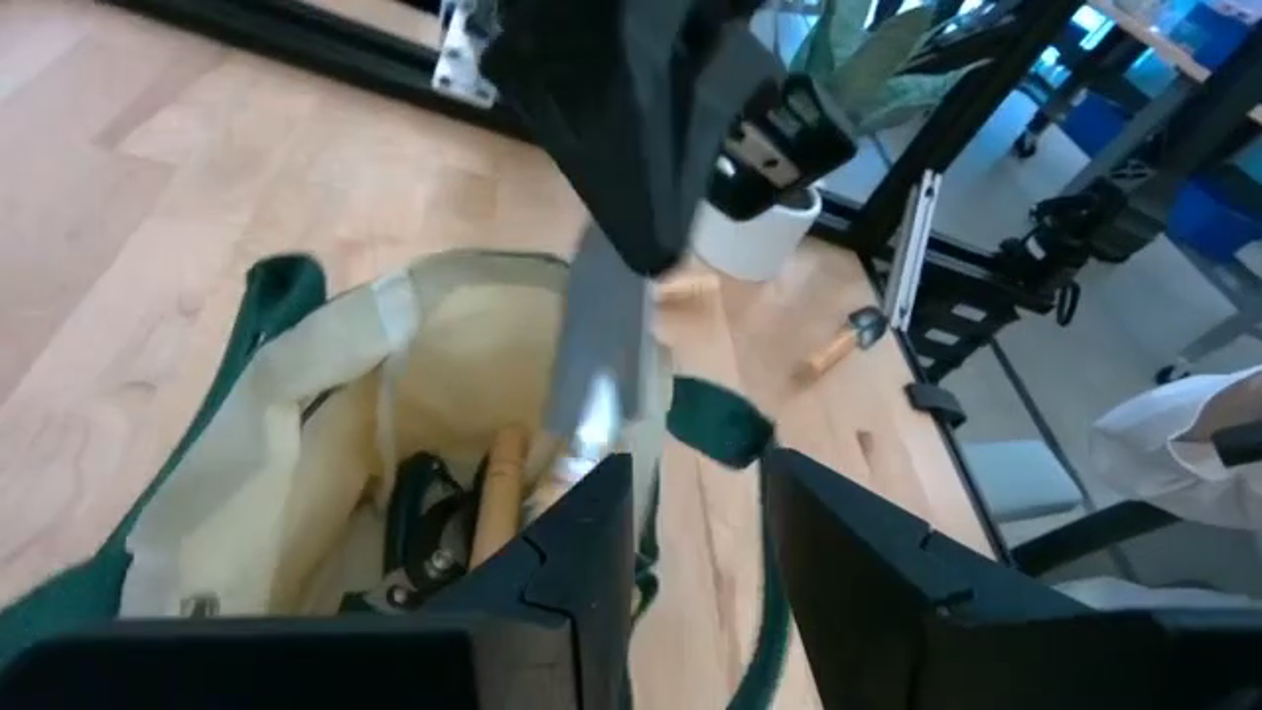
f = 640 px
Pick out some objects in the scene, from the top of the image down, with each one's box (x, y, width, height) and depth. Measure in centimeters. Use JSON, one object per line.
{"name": "blue plastic bin", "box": [1061, 93, 69, 63], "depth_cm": 317.9}
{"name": "blue plastic bin", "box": [1167, 179, 95, 83], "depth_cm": 291.0}
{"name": "wooden handle garden tool", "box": [799, 306, 88, 75], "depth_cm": 55.7}
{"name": "wooden tool handle", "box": [799, 325, 61, 54], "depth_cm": 49.3}
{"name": "wooden tool handle", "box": [469, 426, 61, 144], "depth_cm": 26.5}
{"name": "black pruning shears", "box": [339, 452, 138, 161], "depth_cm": 27.7}

